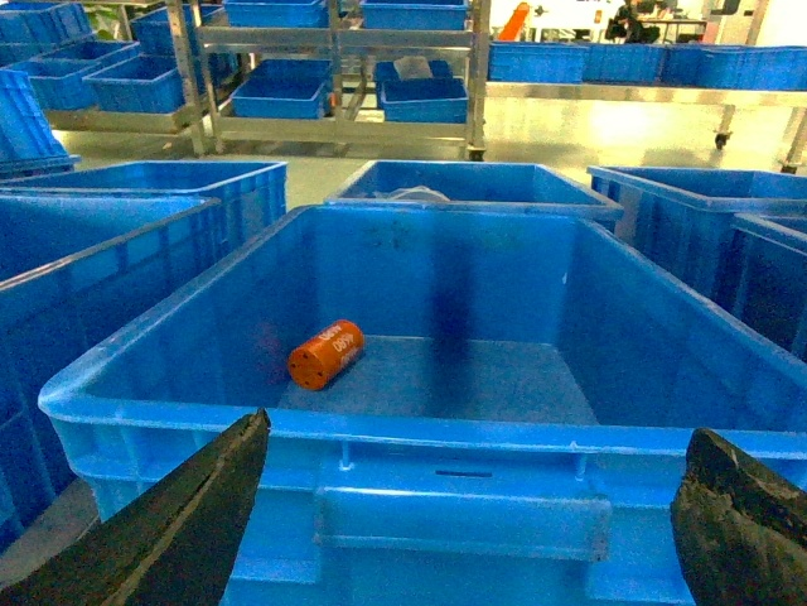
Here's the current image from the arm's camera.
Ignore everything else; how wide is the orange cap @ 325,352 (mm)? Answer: 46
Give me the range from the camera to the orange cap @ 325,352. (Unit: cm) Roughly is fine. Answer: 50
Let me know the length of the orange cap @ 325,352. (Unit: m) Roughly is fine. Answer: 0.09
